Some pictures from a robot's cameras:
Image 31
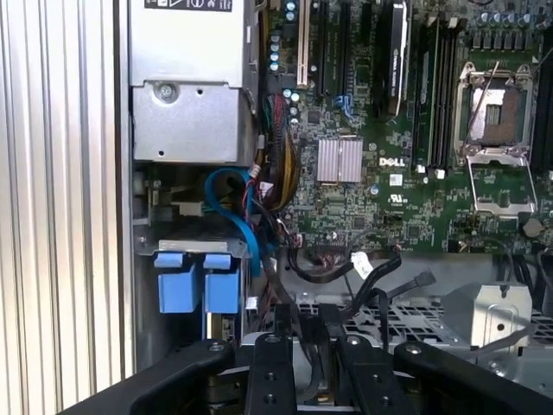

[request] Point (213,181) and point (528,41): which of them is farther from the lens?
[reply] Point (528,41)
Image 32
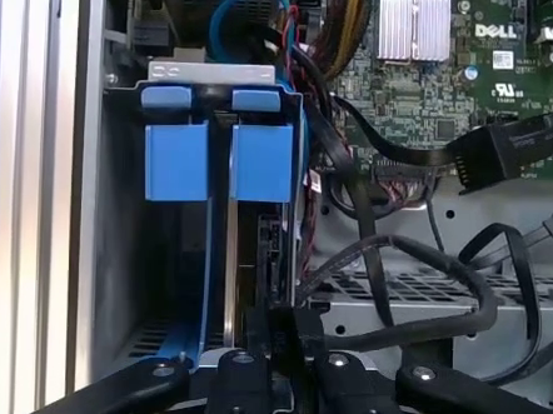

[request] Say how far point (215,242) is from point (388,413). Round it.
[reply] 11cm
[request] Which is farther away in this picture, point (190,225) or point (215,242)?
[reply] Point (190,225)
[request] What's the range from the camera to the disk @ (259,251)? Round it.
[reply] 18cm
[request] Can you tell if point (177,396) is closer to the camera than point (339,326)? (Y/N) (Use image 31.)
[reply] Y
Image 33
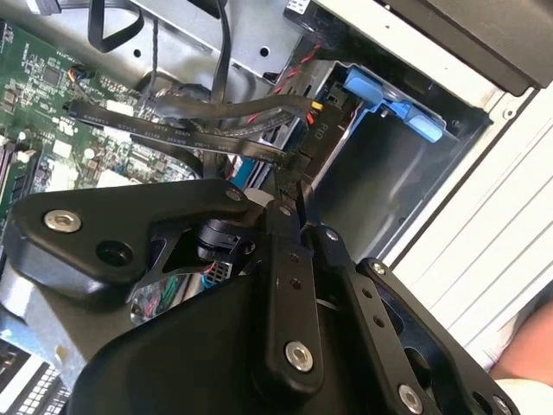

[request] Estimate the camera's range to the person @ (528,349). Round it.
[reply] 52cm
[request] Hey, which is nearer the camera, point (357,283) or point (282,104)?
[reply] Point (357,283)
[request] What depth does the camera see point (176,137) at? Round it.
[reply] 15cm
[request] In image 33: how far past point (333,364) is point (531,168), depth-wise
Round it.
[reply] 25cm
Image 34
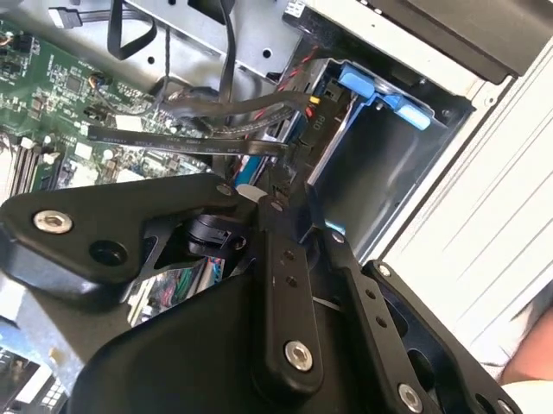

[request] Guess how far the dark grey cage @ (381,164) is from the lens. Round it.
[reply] 22cm
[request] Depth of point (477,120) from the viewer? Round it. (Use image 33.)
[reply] 14cm
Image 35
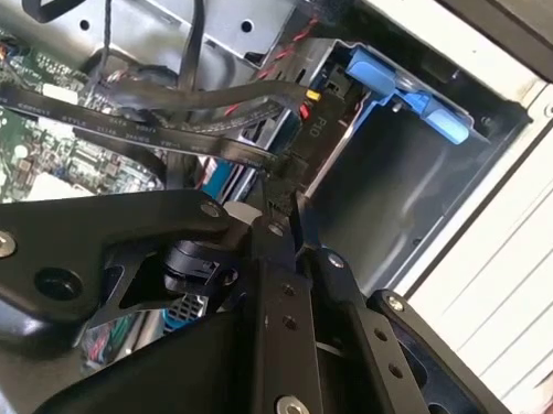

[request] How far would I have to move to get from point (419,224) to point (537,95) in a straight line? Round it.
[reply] 6cm
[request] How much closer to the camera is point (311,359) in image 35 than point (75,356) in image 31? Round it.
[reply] 32cm
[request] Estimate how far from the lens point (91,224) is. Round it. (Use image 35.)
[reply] 9cm
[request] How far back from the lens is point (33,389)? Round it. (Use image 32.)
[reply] 32cm
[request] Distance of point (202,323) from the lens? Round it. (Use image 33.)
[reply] 7cm
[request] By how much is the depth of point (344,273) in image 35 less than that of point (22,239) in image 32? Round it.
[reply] 20cm
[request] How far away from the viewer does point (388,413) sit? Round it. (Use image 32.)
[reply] 9cm
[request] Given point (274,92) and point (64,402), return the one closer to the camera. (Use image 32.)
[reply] Point (64,402)
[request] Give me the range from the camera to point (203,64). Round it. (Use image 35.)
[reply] 28cm
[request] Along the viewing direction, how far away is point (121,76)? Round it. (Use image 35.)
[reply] 26cm
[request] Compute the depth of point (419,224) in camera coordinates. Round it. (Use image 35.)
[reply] 18cm
